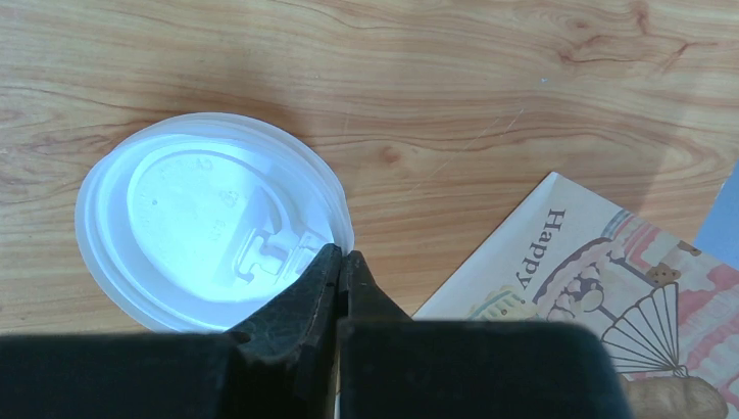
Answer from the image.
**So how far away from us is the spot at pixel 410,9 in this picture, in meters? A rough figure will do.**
0.17 m

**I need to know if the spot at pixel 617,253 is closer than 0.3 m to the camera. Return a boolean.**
True

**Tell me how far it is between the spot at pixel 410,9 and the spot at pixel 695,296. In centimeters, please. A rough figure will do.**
15 cm

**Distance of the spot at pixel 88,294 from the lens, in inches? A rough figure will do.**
7 in

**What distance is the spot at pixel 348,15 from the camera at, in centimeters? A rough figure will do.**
16 cm

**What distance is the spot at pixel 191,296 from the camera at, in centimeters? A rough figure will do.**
17 cm

